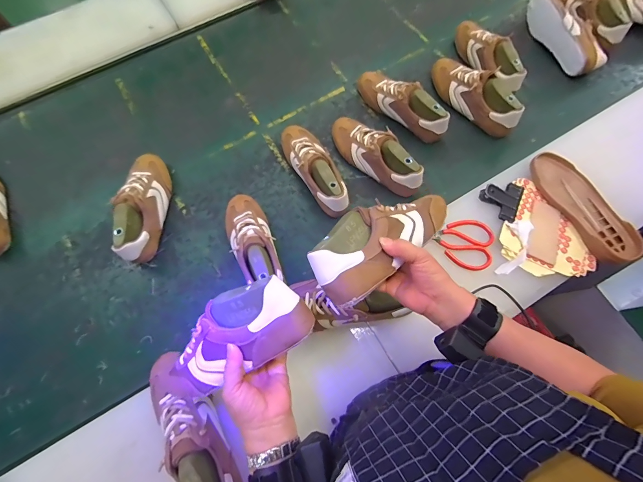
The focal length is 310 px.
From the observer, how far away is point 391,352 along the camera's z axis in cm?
55.4

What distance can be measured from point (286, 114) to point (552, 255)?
693mm

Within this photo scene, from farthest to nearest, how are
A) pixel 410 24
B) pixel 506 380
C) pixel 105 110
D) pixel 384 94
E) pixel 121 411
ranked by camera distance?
pixel 410 24 > pixel 105 110 > pixel 384 94 > pixel 121 411 > pixel 506 380

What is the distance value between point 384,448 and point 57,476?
0.57 meters

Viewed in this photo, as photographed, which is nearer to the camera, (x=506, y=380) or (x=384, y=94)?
(x=506, y=380)

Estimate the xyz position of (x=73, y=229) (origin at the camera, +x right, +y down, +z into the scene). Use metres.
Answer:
(-0.571, -0.026, 0.724)

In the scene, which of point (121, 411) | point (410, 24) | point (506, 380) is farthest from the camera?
point (410, 24)

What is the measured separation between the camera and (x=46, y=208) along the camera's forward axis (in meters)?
0.75

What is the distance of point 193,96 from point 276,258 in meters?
0.55

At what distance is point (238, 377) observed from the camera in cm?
36.2

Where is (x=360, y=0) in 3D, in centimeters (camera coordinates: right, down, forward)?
(12.4, -74.9, 97.3)

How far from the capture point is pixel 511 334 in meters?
0.36

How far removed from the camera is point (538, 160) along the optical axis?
2.136ft

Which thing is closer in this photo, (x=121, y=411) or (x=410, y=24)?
(x=121, y=411)

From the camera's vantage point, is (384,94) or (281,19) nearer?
(384,94)

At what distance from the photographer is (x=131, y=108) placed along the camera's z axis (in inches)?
33.31

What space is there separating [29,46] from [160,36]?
350 mm

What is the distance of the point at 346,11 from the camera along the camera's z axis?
977 millimetres

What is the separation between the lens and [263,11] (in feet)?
3.28

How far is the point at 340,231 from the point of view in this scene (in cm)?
40.2

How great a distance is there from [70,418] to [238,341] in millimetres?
461

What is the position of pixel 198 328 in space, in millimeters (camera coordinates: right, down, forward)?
(-154, 111, 388)

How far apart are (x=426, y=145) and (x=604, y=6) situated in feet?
2.04
